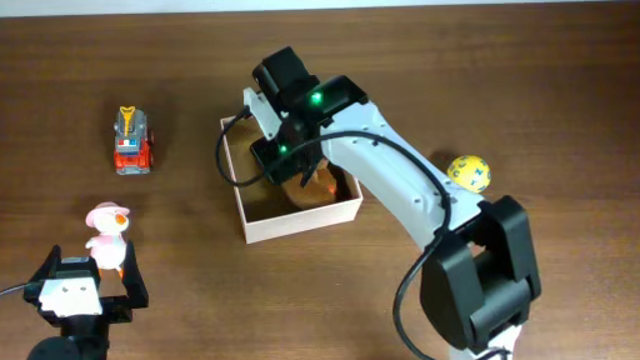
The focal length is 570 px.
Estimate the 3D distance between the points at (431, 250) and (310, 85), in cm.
27.8
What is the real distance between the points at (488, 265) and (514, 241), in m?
0.044
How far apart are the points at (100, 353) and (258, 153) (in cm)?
32.0
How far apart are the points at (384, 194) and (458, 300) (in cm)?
12.4
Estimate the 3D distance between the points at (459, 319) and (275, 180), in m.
0.339
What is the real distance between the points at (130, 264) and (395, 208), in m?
0.354
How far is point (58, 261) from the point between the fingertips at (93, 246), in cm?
5.0
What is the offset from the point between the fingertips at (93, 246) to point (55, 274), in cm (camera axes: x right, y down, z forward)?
-4.7, 3.5, -1.0
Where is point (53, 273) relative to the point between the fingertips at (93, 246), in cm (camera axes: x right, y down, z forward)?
-5.0, 3.4, -1.0
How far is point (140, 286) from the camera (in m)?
0.718
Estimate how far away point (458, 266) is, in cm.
47.2
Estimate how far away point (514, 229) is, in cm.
48.5
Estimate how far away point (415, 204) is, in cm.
51.3
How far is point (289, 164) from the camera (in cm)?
76.5
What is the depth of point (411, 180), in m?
0.527
